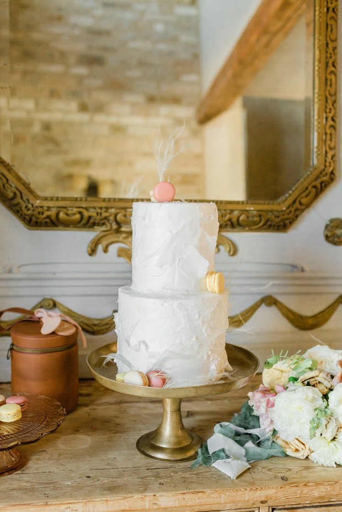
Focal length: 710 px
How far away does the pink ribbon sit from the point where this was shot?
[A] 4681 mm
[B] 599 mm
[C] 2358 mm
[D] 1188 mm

[D] 1188 mm

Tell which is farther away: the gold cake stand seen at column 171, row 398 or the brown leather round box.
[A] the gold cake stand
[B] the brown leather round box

[B] the brown leather round box

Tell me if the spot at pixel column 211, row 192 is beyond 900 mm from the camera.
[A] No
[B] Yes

[B] Yes

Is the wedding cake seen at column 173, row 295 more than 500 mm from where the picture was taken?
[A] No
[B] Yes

[B] Yes

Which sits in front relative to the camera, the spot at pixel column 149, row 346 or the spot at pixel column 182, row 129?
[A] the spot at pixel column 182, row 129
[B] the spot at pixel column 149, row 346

[B] the spot at pixel column 149, row 346

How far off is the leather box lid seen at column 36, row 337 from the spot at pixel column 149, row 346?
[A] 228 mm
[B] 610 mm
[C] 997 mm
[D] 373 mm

[A] 228 mm

